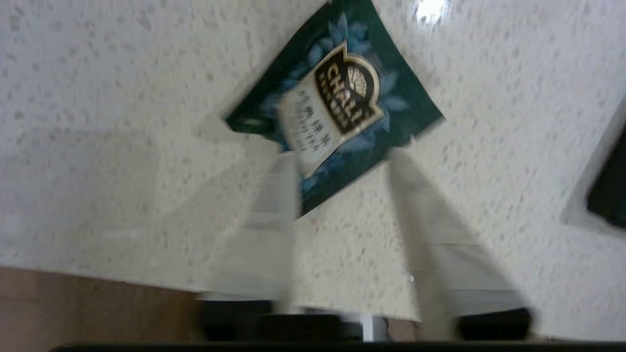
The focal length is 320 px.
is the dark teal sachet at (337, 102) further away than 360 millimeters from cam no
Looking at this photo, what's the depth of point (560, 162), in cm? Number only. 18.8
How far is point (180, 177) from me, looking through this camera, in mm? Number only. 158
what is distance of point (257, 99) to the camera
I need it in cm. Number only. 15.0
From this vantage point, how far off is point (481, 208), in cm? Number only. 18.9
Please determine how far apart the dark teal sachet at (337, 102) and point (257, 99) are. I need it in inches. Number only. 1.5
